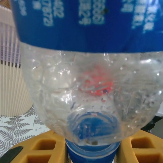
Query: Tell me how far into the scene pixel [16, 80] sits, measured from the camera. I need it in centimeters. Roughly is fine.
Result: Roughly 27 centimetres from the viewpoint.
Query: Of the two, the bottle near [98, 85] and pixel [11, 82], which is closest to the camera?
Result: the bottle near [98, 85]
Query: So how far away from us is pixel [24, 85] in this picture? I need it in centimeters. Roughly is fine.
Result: 29 centimetres, roughly.
